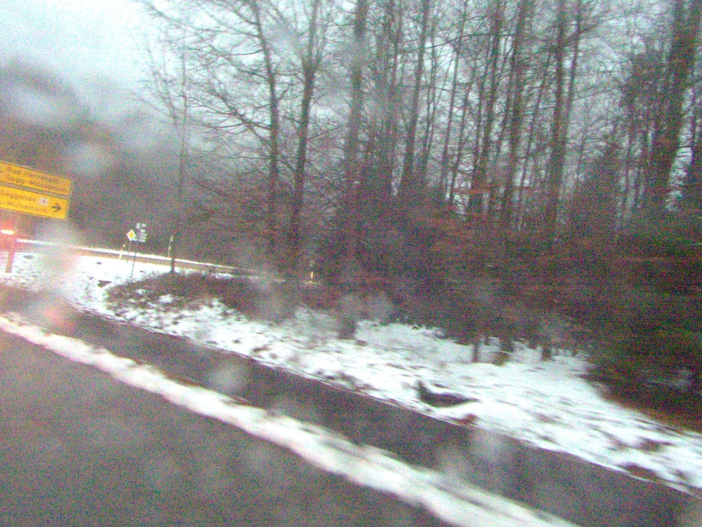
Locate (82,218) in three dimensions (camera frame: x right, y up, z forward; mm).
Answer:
(-8679, 1391, 14878)

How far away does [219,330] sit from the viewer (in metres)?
10.2

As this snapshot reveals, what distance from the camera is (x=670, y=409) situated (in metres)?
6.68

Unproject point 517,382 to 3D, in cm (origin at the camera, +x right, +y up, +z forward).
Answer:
(283, -193, 743)

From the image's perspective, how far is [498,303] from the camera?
11284 millimetres

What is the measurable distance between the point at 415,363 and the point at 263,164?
318 inches

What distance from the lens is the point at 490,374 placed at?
25.9 ft

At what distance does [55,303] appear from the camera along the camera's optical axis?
9788mm

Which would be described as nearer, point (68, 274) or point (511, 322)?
point (511, 322)

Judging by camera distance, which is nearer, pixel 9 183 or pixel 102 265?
pixel 9 183

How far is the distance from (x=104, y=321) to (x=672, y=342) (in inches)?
378

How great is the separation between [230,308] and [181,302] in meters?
1.30

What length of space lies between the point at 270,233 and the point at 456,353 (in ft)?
22.0

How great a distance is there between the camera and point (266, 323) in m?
11.7

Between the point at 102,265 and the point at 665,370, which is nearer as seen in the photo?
the point at 665,370

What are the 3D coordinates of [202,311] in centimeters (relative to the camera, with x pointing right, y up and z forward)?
(-387, -121, 1182)

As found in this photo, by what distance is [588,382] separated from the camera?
24.4 ft

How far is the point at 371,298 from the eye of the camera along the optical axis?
22.4 m

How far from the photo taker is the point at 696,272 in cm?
703

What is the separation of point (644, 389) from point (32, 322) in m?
9.67

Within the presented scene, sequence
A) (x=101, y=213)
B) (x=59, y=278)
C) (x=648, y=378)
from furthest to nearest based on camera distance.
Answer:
(x=59, y=278) → (x=101, y=213) → (x=648, y=378)

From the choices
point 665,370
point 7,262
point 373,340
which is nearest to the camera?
point 665,370

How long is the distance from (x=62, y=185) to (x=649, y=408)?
16423 mm
